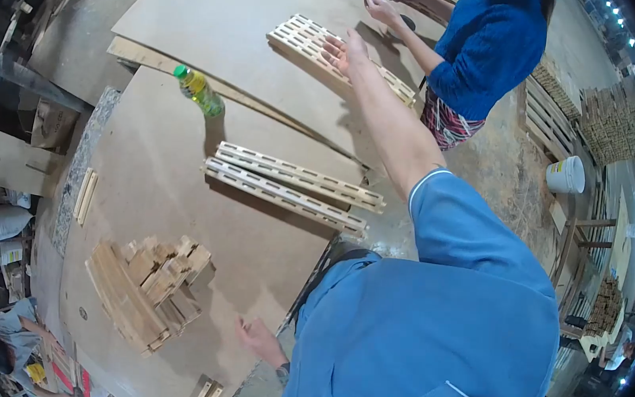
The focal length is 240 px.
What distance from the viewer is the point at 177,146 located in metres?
0.604

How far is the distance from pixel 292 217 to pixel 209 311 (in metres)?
0.357

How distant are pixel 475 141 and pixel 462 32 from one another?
152.3 centimetres

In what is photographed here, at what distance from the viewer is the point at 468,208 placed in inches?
8.70

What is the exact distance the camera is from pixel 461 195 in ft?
0.763

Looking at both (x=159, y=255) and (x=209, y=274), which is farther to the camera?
(x=209, y=274)

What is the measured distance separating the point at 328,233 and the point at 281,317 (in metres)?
0.258

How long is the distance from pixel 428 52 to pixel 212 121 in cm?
60.0

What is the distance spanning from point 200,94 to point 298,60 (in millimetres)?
302

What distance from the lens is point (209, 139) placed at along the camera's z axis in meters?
0.610

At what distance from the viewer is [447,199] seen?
0.233 metres

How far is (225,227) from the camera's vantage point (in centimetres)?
59.0

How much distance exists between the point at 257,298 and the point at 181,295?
19.7 centimetres

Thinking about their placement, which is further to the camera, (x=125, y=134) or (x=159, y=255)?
(x=125, y=134)

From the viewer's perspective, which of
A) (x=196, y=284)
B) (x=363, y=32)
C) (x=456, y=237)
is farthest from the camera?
(x=363, y=32)

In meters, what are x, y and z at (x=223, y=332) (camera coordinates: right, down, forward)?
(-0.258, 0.376, 0.571)

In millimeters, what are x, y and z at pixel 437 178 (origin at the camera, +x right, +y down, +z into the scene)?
(137, -22, 253)

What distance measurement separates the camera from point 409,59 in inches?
25.20

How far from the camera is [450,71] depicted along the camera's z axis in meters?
0.435

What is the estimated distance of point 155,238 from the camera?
1.778ft

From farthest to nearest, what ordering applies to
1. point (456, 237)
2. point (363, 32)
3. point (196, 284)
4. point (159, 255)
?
point (363, 32) → point (196, 284) → point (159, 255) → point (456, 237)

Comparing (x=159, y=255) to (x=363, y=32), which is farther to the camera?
(x=363, y=32)

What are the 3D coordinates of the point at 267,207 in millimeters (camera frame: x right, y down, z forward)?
(-124, 23, 601)
